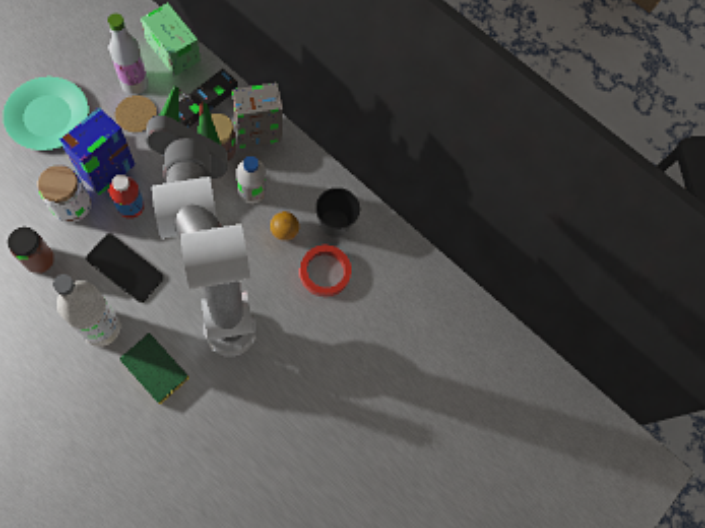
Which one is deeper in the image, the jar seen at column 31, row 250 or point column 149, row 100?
point column 149, row 100
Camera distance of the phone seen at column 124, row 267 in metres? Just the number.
1.5
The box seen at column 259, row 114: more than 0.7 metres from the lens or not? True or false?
true
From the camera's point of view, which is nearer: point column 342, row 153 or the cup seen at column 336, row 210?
cup seen at column 336, row 210
